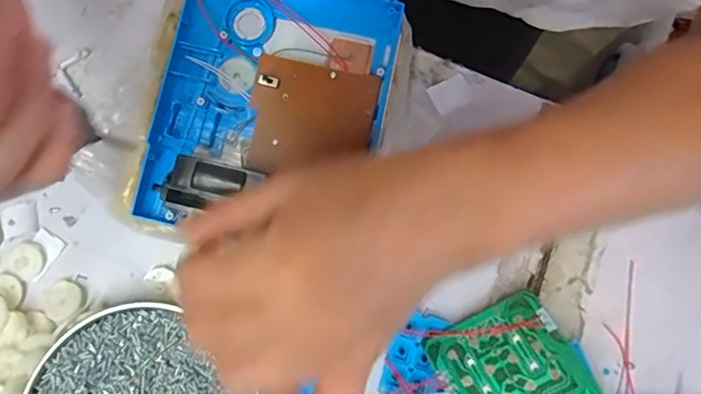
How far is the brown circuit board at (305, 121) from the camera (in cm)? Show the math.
Opposite edges: (250, 101), (377, 101)
Physical size ≈ 7.7 cm
Apparent size = 377 - 250 = 127 px
Focal length ≈ 510 px
Depth = focal length × physical size / apparent size = 510 × 7.7 / 127 = 30.9 cm
